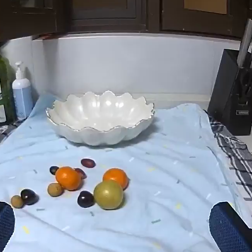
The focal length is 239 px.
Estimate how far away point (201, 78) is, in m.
0.749
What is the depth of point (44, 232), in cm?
32.4
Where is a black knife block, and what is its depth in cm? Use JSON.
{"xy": [238, 94], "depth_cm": 58.0}
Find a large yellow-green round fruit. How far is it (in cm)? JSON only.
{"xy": [108, 194], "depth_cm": 36.7}
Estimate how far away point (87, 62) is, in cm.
73.0
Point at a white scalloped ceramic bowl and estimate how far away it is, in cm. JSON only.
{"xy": [101, 116], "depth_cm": 72.4}
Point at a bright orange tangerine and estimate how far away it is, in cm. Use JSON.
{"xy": [68, 178], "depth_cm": 41.3}
